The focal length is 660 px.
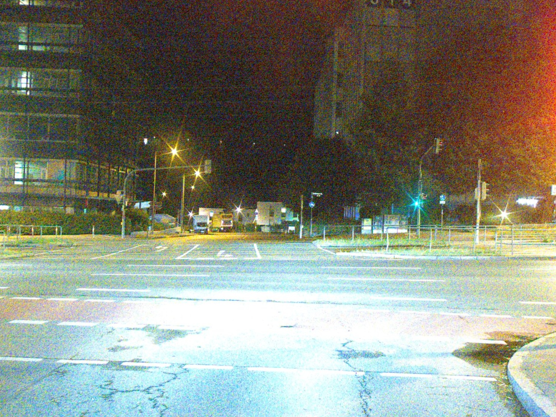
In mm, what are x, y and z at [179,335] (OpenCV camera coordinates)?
(-1294, 1590, 8723)

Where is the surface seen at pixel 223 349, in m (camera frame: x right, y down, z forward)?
(-0.64, 1.57, 7.74)

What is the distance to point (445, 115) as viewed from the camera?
54114 millimetres

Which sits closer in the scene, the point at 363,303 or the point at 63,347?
the point at 63,347

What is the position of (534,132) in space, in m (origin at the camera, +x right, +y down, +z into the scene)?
(19.65, -5.56, 50.15)

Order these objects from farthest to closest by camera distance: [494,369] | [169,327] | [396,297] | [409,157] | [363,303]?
[409,157] > [396,297] > [363,303] > [169,327] > [494,369]

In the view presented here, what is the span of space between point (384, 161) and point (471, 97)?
8.76 meters

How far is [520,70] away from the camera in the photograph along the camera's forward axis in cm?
5202

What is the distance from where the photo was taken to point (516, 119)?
51.9 m

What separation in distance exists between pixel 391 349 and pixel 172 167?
45621mm

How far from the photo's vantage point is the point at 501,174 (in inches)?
2024

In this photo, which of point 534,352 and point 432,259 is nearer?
point 534,352

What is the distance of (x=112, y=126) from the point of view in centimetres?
6754

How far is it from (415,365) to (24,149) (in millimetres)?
57136

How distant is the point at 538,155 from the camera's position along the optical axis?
4972 cm

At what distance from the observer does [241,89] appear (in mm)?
27552

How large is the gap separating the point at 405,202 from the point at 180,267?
110 feet

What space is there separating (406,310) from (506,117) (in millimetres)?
44473

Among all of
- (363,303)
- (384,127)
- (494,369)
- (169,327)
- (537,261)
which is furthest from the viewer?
(384,127)

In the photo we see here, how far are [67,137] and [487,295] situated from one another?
51117 mm

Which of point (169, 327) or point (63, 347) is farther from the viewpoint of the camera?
point (169, 327)

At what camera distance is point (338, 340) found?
8489 mm

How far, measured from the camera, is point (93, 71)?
60234 mm
